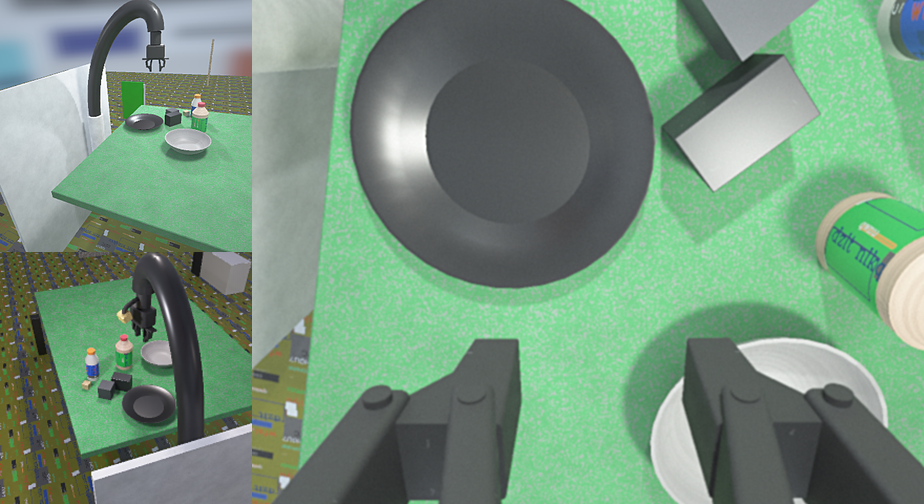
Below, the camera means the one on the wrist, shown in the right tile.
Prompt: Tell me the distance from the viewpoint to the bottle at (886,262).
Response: 0.31 m

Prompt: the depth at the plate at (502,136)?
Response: 0.36 m

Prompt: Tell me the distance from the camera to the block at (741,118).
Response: 0.30 m

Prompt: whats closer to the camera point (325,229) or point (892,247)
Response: point (892,247)

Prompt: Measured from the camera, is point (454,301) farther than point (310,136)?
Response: no

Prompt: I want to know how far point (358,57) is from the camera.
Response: 0.34 m

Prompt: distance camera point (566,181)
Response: 0.37 m

